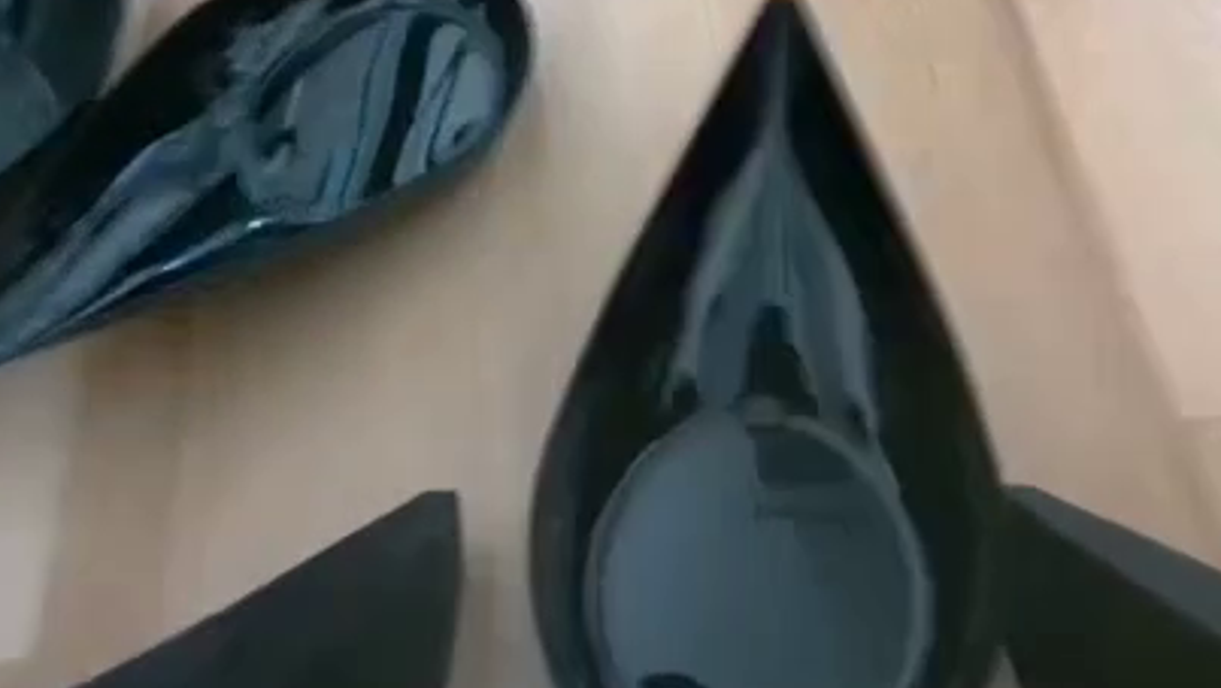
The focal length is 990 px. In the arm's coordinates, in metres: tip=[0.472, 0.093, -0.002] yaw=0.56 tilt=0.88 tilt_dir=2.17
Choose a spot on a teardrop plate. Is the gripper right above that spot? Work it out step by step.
Teardrop plate: at (774, 477)
Spot straight below the gripper: (736, 529)
Gap right in the picture ≈ 0.003 m
Gap up in the picture ≈ 0.001 m
Picture right, in the arm's axes = (cos(yaw), sin(yaw)) = (cos(0.56), sin(0.56)) = (0.847, 0.531)
Picture up, in the arm's axes = (-sin(yaw), cos(yaw)) = (-0.531, 0.847)
Move = gap right × picture right + gap up × picture up = 0.003 × (0.847, 0.531) + 0.001 × (-0.531, 0.847) = (0.002, 0.002) m
New position = tip + move = (0.472, 0.093) + (0.002, 0.002) = (0.474, 0.095) m
Length of the move = √(0.002² + 0.002²) = 0.003 m
Lined up (within 0.02 m)? 0.003 < 0.02, so yes
